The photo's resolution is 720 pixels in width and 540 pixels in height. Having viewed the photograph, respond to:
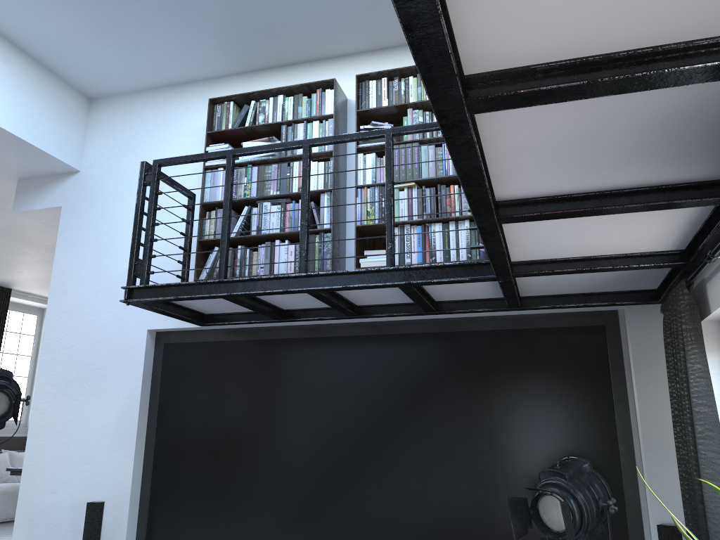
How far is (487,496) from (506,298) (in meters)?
1.25

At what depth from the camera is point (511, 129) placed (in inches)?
69.8

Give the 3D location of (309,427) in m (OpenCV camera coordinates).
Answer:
(-0.35, 1.26, 4.29)

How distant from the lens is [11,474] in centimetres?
811

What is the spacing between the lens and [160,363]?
4755 millimetres

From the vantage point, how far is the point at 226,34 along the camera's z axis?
466 cm

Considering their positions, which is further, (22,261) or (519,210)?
(22,261)

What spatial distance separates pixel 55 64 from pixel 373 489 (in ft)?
13.5

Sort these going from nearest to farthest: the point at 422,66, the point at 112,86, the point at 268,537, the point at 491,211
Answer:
the point at 422,66
the point at 491,211
the point at 268,537
the point at 112,86

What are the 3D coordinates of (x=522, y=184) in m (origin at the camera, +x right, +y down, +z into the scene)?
(0.56, -0.21, 2.16)

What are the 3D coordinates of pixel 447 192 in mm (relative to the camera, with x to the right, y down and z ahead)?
(573, -345, 4079)

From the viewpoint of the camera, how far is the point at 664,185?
7.08ft

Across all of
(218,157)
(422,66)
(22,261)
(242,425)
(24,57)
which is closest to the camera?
(422,66)

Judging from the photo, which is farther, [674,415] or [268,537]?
[268,537]

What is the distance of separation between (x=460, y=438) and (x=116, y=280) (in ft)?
9.55

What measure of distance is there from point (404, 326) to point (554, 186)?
2274 mm

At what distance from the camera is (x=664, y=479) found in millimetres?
3498

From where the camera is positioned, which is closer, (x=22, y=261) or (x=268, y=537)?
(x=268, y=537)

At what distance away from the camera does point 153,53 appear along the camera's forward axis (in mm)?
4890

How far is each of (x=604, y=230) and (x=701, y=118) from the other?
99 centimetres

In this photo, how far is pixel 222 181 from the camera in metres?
4.60

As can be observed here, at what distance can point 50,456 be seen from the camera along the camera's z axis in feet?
15.3

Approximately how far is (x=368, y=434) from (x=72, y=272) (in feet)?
9.16
